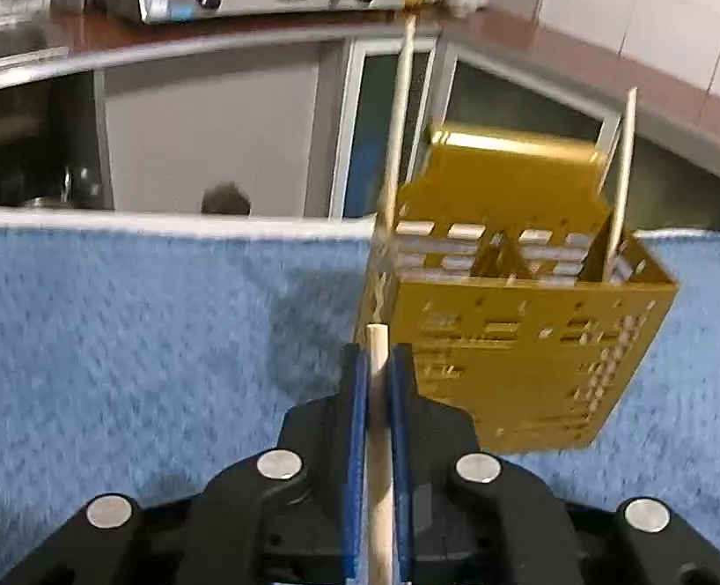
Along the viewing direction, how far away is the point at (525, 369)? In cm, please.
26.2 cm
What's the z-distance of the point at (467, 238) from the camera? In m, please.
0.300 m
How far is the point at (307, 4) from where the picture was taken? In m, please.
1.089 m
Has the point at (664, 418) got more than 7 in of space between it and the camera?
yes
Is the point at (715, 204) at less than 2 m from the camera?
yes
